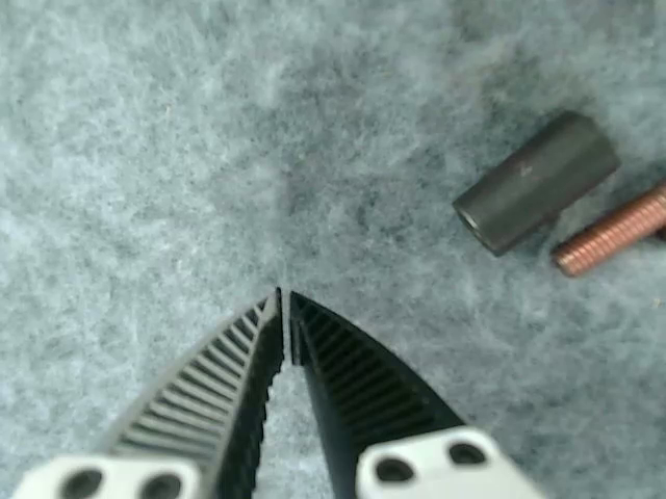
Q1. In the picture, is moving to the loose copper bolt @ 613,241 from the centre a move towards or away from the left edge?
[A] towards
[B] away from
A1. B

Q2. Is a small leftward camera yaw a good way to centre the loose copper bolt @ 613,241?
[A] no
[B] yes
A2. A

